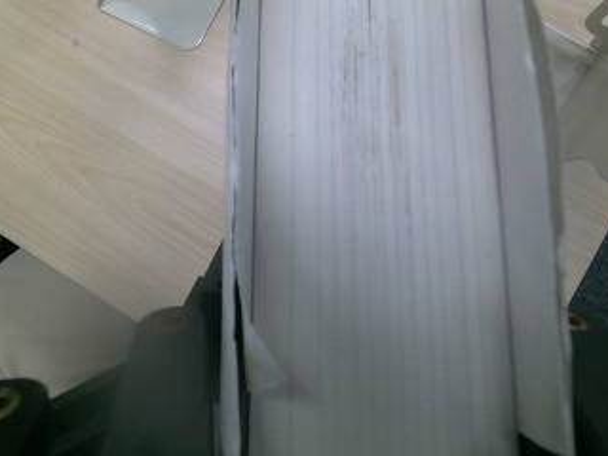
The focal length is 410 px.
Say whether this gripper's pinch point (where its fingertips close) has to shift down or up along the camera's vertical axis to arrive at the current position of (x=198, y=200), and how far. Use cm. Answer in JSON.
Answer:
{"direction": "up", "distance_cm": 2.6}

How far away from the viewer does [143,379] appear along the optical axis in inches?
2.37

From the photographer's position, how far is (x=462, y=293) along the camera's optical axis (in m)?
0.07

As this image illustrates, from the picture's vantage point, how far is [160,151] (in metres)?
0.30

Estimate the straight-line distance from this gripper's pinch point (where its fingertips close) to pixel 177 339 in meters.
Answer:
0.05

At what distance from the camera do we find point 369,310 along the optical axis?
6.6 cm

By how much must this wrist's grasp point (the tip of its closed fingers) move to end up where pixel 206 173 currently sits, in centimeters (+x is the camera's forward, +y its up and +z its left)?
(18.0, 4.5, 7.8)

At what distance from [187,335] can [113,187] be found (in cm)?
26.1

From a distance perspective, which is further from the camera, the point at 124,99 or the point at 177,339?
the point at 124,99

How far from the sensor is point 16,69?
1.030 ft

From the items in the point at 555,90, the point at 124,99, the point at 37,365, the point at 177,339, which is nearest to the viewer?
the point at 177,339

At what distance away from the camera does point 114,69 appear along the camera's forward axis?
307 mm

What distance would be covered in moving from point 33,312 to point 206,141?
0.23 m

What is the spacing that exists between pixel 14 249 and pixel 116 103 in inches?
12.10

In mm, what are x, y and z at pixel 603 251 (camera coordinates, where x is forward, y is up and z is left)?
(855, -50, -626)

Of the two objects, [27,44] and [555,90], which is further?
[27,44]

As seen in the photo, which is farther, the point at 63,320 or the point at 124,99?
the point at 63,320

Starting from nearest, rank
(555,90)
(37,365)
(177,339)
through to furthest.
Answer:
1. (177,339)
2. (555,90)
3. (37,365)

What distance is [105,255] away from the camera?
11.54 inches

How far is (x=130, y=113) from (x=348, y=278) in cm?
28.7

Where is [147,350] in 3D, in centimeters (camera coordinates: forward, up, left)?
(6.6, -2.0, 2.5)

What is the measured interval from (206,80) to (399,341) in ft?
0.92

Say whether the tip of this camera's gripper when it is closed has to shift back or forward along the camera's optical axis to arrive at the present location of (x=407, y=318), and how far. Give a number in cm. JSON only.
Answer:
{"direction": "back", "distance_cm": 4.8}

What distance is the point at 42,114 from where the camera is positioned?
1.012 ft

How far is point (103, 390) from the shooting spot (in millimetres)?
66

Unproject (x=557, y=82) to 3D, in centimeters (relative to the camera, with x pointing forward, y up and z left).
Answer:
(27.5, 9.8, -17.0)

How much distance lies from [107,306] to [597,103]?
1.334 ft
